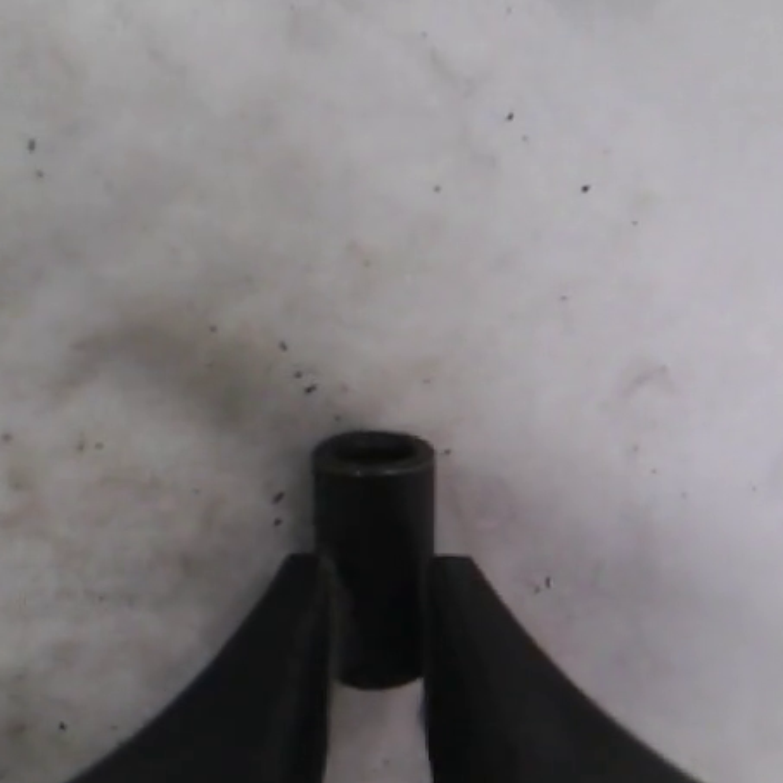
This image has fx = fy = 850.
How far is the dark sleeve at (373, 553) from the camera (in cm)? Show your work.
Real span ≈ 3.7 cm
Edges: (373, 431), (373, 688)
Apparent span = 688 − 431 = 257 px
Depth = focal length × real span ÷ apparent span = 850 × 3.7 ÷ 257 = 12.2 cm
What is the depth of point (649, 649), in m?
0.169
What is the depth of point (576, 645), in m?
0.160
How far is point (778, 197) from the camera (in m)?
0.162
